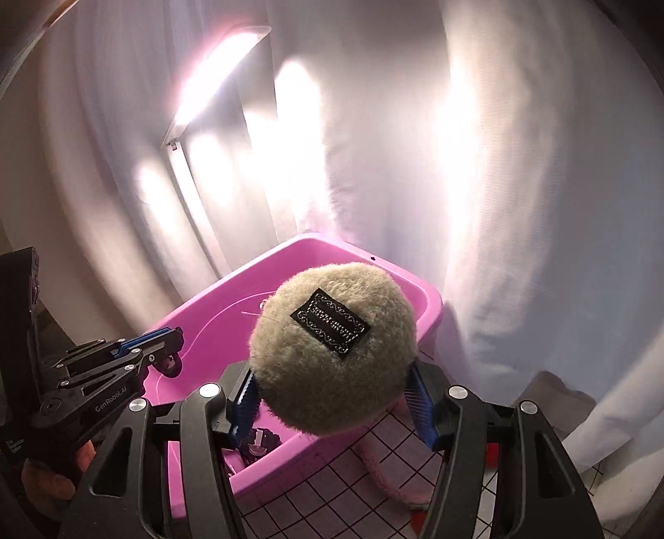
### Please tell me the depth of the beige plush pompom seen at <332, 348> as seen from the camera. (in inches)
Somewhere near 3.2 inches.

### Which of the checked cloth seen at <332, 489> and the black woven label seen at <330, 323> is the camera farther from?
I think the checked cloth.

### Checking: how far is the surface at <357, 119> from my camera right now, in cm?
Somewhere near 23.5 centimetres.

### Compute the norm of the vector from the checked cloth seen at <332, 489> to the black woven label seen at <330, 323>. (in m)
roughly 0.314 metres

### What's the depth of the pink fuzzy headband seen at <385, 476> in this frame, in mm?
It's 262 millimetres away.

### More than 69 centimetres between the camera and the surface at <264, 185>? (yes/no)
no

